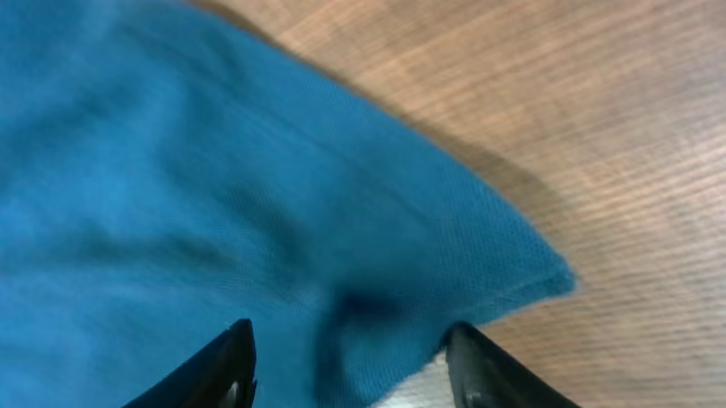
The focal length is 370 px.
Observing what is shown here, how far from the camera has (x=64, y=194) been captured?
0.16 meters

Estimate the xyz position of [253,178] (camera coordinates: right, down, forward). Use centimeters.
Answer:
(-3.6, -0.8, 12.4)

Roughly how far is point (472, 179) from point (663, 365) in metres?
0.06

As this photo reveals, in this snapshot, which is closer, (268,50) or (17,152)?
(268,50)

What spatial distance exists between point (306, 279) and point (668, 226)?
0.10 metres

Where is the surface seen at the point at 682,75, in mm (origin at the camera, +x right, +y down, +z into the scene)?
(71, -28, 80)

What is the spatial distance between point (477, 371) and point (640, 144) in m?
0.06

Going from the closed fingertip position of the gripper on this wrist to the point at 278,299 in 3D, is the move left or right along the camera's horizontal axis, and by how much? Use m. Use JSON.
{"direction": "left", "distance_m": 0.027}

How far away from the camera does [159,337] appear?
0.15 meters

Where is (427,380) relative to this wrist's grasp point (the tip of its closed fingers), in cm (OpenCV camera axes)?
(2.0, 1.6, 1.0)

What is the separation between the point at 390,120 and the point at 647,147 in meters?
0.06

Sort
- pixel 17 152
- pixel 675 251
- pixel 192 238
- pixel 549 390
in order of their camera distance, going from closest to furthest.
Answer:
pixel 549 390 < pixel 675 251 < pixel 192 238 < pixel 17 152

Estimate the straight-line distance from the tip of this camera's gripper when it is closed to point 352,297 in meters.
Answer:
0.02

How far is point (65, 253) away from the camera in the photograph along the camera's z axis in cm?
16.3

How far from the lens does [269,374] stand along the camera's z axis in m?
0.12

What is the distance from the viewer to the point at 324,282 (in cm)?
11.6

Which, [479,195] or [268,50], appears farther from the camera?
[268,50]

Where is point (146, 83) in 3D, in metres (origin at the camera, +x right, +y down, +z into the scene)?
(-0.080, -0.045, 0.138)

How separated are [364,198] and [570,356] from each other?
6.7 centimetres

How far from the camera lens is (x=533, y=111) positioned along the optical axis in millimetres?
91

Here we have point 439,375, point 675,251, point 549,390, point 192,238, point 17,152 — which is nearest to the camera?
point 549,390

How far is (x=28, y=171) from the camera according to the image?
6.72 inches

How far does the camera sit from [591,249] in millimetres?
88

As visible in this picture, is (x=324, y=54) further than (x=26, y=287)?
No

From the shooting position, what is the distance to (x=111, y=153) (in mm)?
150

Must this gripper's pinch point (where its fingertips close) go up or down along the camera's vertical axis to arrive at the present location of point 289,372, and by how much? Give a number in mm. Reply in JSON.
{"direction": "down", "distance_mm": 21}

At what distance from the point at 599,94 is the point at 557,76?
10 millimetres
